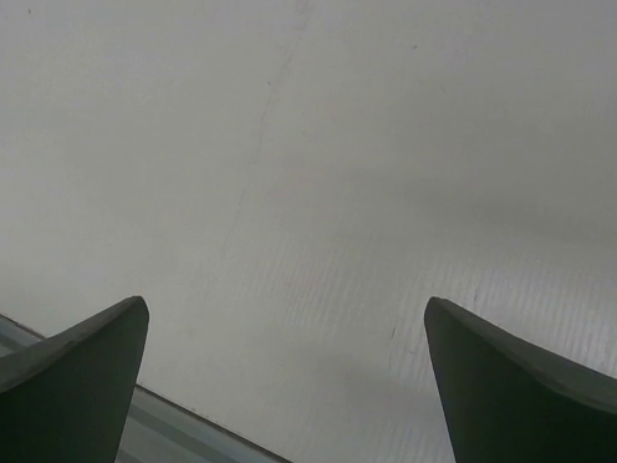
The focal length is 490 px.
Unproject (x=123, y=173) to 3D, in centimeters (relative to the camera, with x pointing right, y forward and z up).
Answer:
(-14.4, 37.4, 4.5)

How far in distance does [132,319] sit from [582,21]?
0.934ft

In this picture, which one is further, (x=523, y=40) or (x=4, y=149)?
(x=4, y=149)

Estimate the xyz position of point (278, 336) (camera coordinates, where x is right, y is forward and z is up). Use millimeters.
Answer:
(-19, 295, -65)

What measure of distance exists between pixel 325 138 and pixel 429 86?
70 millimetres

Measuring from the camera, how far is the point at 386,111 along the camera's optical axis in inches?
12.06

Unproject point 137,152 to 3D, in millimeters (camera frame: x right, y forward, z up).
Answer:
(-133, 373, 61)

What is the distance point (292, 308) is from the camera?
29.6cm

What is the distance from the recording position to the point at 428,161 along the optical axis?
0.948 feet

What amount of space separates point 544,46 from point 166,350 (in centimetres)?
29.7

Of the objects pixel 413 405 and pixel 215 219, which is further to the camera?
pixel 215 219

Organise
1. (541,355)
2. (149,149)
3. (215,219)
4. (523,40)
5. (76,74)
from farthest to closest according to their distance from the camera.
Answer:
(76,74)
(149,149)
(215,219)
(523,40)
(541,355)

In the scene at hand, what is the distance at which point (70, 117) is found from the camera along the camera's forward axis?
41.1cm

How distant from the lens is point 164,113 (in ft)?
1.218

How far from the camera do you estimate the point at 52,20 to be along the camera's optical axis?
44.8cm

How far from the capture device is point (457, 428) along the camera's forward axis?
122 millimetres

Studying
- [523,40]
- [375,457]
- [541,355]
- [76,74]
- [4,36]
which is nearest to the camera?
[541,355]

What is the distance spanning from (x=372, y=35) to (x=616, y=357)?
9.16 inches

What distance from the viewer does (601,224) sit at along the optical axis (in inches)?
9.82

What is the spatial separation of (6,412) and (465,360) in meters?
0.096

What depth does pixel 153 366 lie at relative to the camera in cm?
32.3

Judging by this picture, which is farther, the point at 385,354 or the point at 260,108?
the point at 260,108

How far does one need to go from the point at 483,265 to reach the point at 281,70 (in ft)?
0.620
